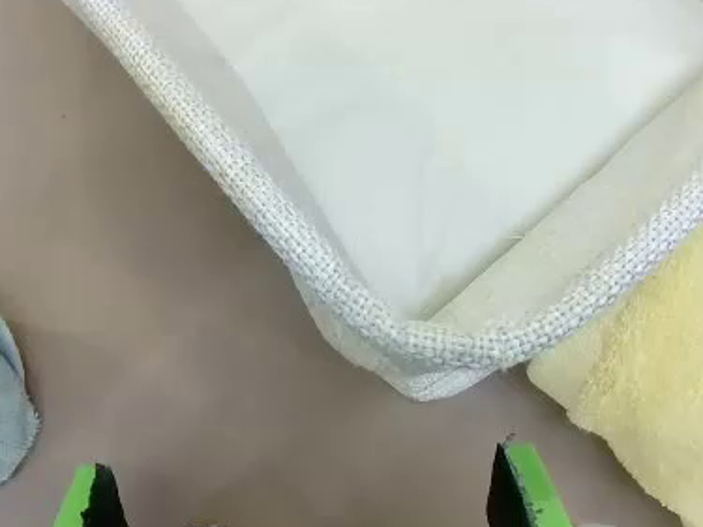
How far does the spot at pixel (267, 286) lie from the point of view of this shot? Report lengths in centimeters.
24.8 centimeters
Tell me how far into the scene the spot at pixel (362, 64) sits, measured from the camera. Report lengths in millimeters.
252 millimeters
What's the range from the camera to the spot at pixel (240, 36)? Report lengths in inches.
10.1 inches
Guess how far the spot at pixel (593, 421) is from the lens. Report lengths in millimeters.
195 millimeters
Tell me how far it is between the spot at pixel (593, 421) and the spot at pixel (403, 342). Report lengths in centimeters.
11.6 centimeters
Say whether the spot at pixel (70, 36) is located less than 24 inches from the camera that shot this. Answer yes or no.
yes
